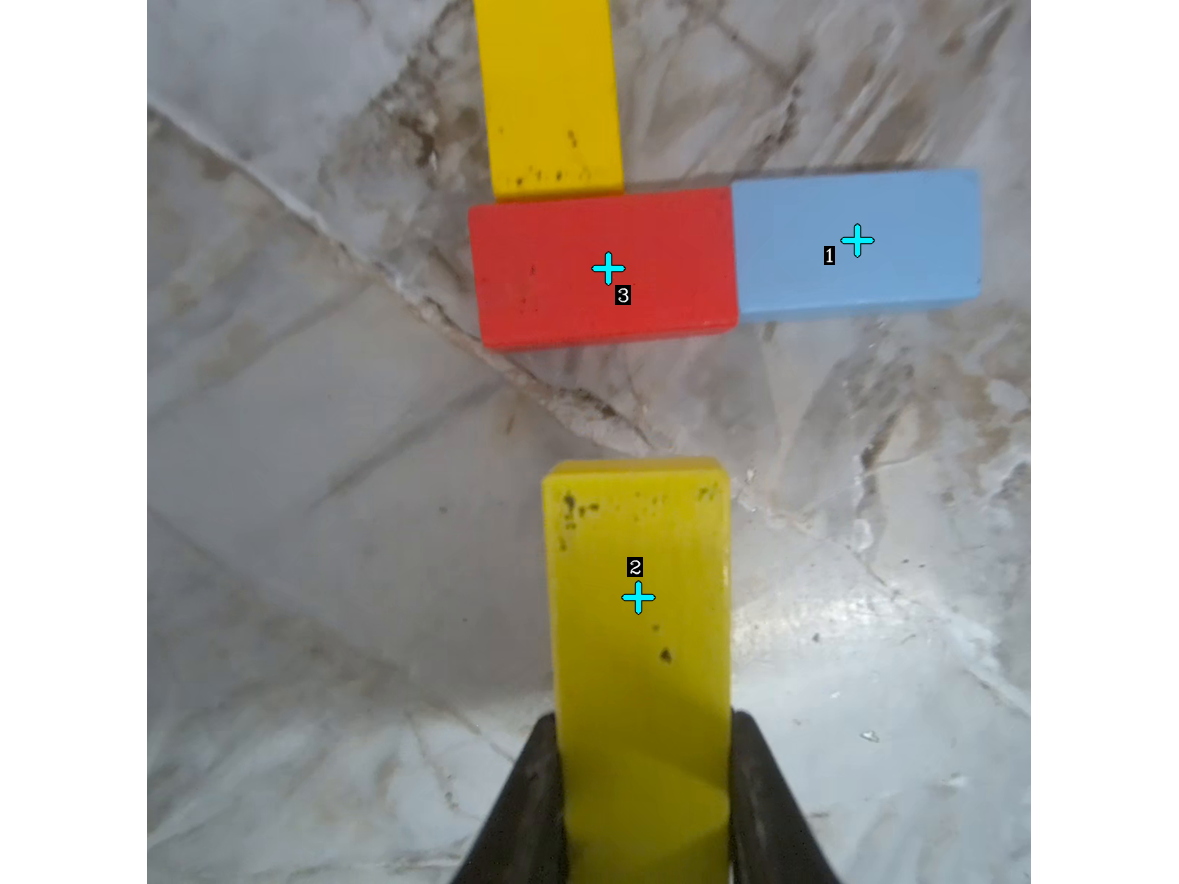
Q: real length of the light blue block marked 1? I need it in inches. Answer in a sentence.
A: It comes to about 2.3 in.
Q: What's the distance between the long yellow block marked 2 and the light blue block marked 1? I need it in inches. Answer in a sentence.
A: The distance is about 3.6 in.
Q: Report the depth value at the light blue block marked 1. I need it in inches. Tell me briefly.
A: Looks like 4.5 in.
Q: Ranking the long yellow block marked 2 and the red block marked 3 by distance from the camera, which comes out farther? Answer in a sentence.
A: The red block is more distant.
